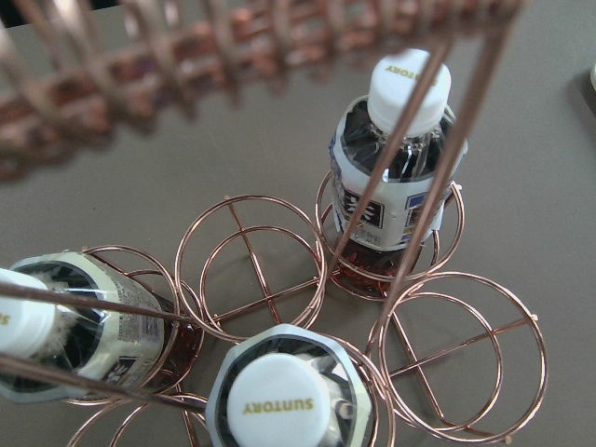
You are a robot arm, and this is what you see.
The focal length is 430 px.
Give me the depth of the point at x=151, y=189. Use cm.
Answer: About 38.7 cm from the camera.
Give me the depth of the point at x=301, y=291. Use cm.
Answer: About 35.3 cm from the camera.
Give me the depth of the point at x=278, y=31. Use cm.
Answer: About 9.0 cm from the camera.
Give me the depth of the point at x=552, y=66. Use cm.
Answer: About 42.5 cm from the camera.
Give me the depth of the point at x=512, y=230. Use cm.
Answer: About 36.8 cm from the camera.
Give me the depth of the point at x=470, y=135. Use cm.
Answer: About 40.0 cm from the camera.
